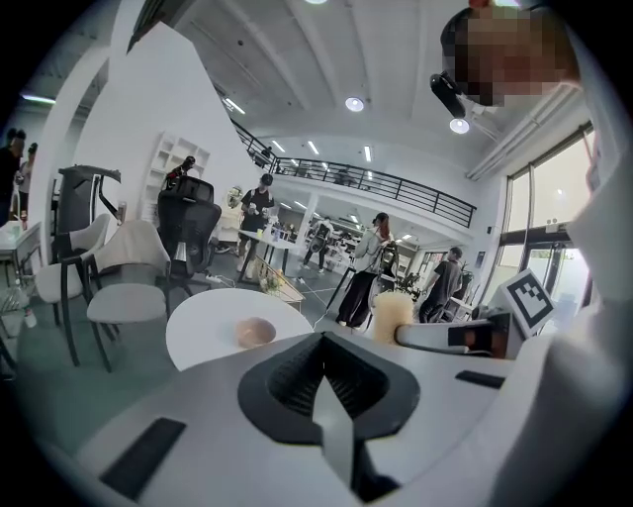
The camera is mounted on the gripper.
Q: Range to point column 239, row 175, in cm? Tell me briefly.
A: The distance between the lens and point column 239, row 175 is 320.3 cm.
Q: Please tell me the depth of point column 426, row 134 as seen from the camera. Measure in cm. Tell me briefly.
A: Along the camera's viewing axis, point column 426, row 134 is 318.9 cm out.
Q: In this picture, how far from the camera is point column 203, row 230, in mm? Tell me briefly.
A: Point column 203, row 230 is at a depth of 1081 mm.
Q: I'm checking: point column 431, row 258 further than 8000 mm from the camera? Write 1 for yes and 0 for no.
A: 0
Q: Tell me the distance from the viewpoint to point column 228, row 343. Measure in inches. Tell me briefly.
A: Looking through the camera, point column 228, row 343 is about 14.0 in away.
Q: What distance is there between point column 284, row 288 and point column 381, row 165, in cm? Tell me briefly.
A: As the crow flies, point column 284, row 288 to point column 381, row 165 is 530.7 cm.
